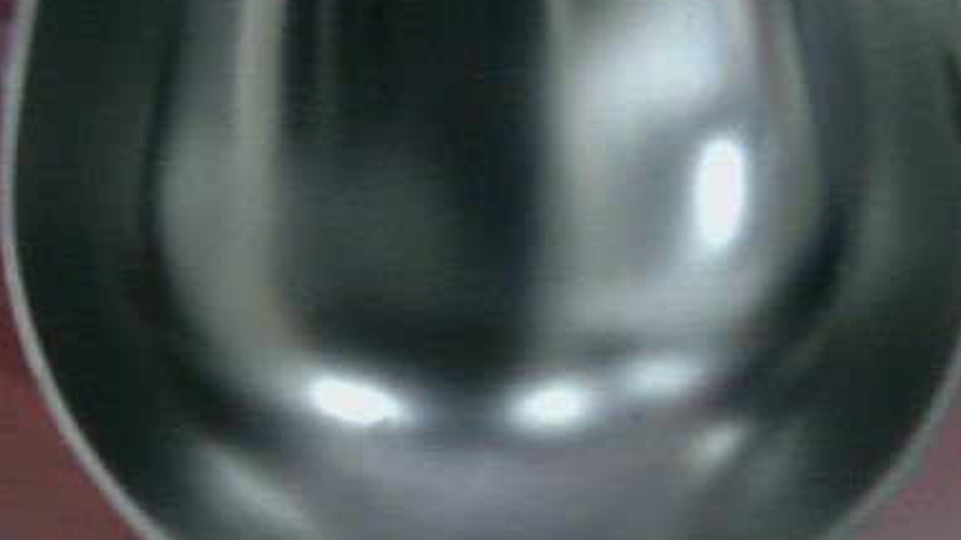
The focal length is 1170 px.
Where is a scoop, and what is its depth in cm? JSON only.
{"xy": [503, 305], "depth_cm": 12.8}
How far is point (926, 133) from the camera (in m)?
0.12
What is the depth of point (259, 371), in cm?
12.5
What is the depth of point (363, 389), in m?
0.13
